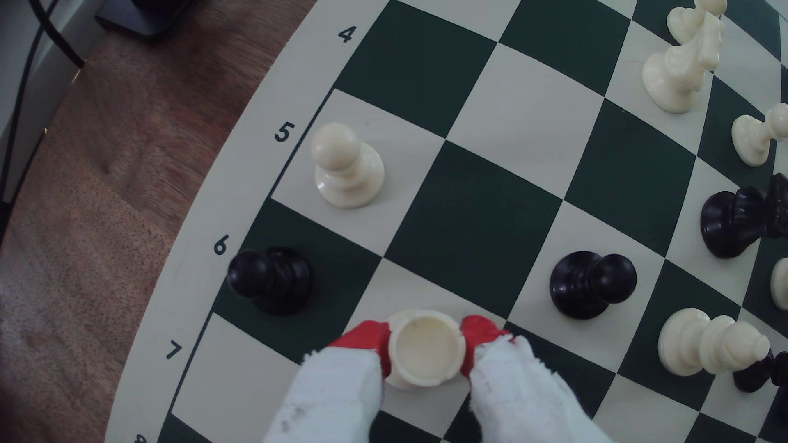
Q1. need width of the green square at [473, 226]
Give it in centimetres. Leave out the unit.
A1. 3.7

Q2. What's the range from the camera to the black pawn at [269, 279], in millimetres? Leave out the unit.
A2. 111

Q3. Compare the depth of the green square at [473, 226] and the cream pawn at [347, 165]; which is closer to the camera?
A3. cream pawn

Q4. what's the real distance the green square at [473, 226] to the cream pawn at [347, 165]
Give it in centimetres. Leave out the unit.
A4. 4.1

